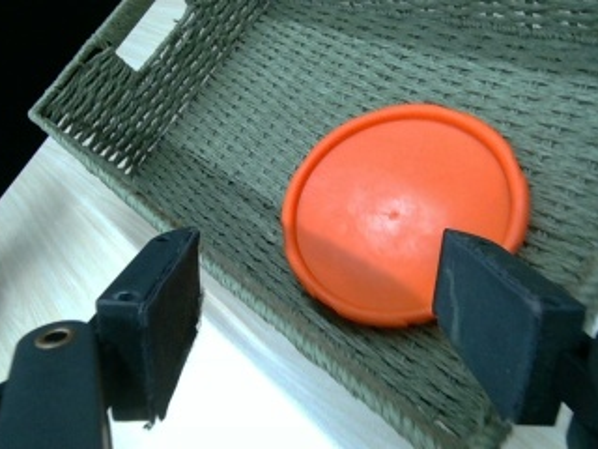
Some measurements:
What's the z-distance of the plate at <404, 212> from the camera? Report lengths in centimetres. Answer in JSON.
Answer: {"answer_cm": 25.9}
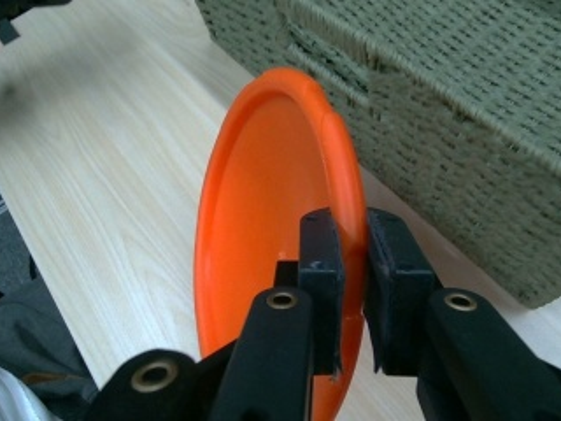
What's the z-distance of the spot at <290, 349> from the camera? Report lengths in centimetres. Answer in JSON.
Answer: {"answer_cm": 5.7}
